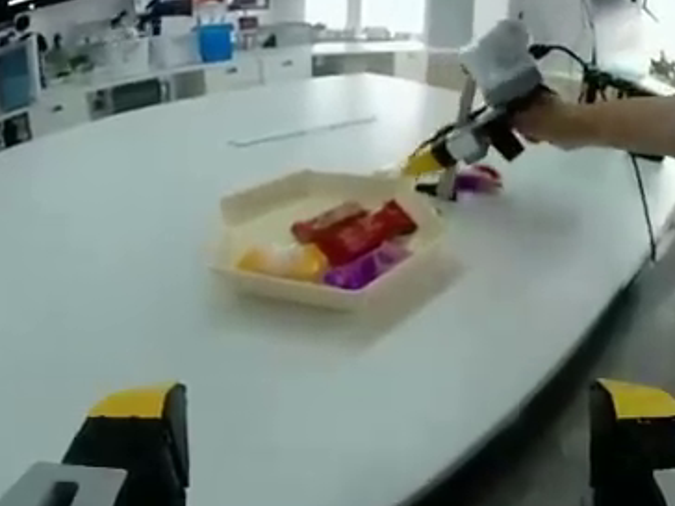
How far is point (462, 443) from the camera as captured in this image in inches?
7.33

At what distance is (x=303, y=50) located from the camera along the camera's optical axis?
272.4 centimetres

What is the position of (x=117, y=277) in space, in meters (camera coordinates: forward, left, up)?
(0.321, 0.204, -0.026)

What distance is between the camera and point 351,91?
1.030m

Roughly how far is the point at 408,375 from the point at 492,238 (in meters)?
0.192

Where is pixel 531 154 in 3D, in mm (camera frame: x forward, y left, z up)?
(581, -321, 161)

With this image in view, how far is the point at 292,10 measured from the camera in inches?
207.31

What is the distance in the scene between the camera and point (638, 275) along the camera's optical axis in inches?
11.64

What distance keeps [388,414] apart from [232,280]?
146 millimetres

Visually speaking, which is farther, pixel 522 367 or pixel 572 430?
pixel 522 367

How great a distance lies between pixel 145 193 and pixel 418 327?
0.398 metres

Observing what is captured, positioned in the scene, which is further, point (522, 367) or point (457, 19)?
point (457, 19)

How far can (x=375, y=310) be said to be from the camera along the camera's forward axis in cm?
28.4

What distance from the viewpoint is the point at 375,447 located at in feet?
0.624

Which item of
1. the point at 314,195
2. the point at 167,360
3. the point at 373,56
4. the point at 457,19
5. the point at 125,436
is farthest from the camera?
the point at 457,19

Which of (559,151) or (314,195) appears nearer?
(314,195)

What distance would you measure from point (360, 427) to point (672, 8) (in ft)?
15.146

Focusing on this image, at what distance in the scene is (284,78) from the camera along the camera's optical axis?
249.4cm

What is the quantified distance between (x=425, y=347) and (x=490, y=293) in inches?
3.22

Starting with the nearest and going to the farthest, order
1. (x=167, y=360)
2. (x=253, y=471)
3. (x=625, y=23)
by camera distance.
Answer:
(x=253, y=471) < (x=167, y=360) < (x=625, y=23)

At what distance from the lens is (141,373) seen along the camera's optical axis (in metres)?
0.231

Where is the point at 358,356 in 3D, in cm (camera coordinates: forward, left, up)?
(24.7, -1.3, -6.7)

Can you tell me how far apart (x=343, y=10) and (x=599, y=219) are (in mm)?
5889
